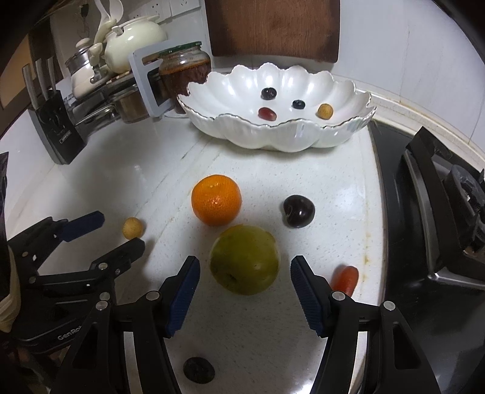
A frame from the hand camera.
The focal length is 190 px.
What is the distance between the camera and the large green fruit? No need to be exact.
11 cm
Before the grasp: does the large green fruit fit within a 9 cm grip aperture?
yes
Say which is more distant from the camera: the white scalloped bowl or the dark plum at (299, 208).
the white scalloped bowl
